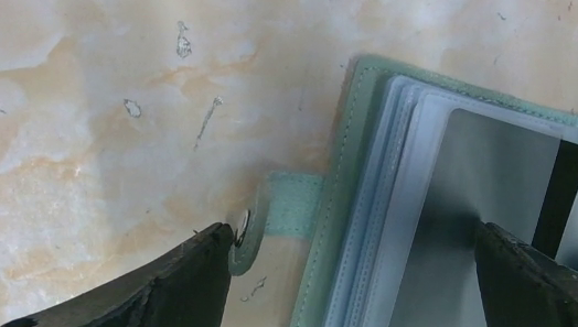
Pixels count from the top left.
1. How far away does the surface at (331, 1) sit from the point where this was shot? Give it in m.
0.149
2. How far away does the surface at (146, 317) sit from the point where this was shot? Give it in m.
0.091
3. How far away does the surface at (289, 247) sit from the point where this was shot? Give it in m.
0.159
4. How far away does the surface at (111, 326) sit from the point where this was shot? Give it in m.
0.080
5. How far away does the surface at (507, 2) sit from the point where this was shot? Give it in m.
0.151
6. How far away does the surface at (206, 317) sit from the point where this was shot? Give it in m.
0.127
